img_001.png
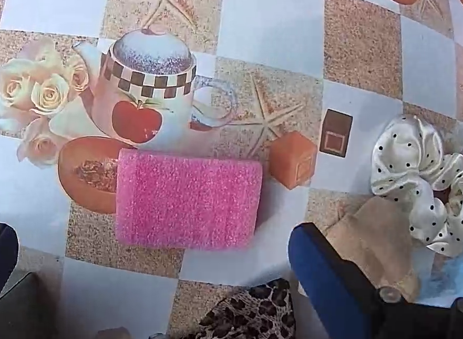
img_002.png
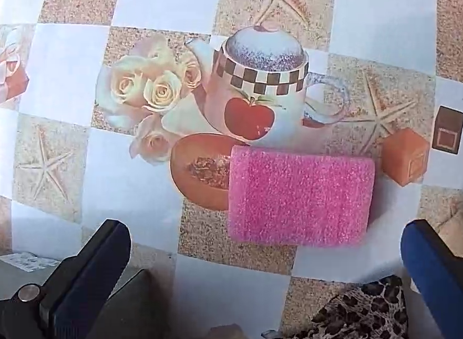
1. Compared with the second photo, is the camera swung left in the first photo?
No
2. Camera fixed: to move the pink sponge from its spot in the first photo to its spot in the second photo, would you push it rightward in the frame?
Yes
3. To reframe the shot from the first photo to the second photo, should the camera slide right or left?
Left
